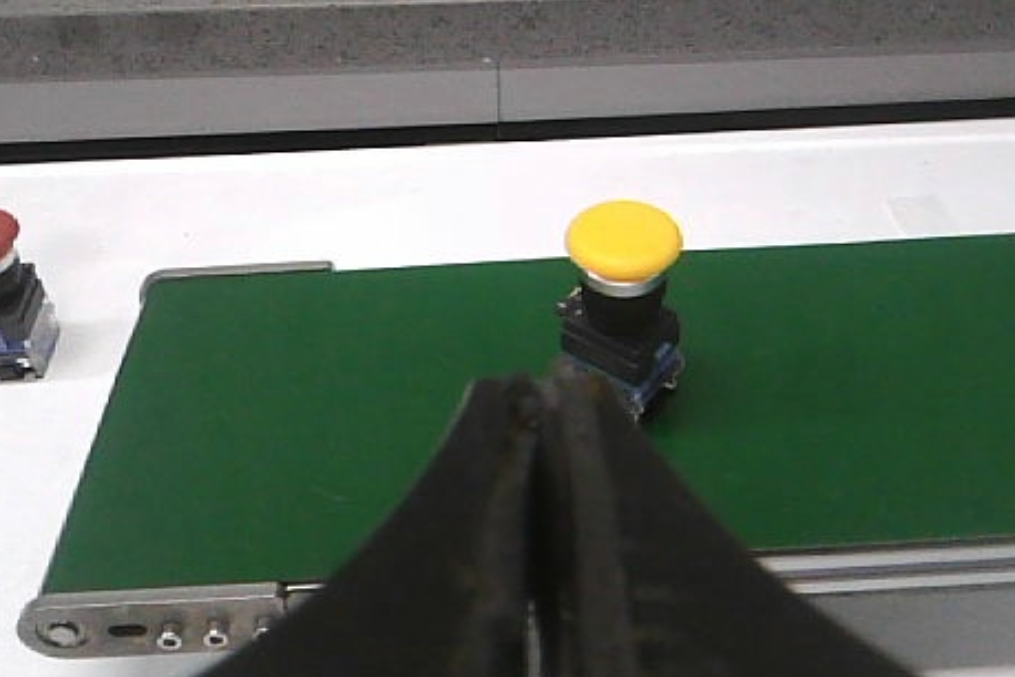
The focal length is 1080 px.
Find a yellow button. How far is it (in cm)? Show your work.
Position in the image: (620, 237)
Endpoints: (567, 242), (682, 242)
Span in pixels = 682 − 567 = 115 px
Real span ≈ 3.7 cm
Depth = focal length × real span ÷ span in pixels = 1080 × 3.7 ÷ 115 = 34.7 cm
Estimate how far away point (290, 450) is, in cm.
38.1
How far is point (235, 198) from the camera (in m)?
0.618
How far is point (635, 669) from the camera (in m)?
0.067
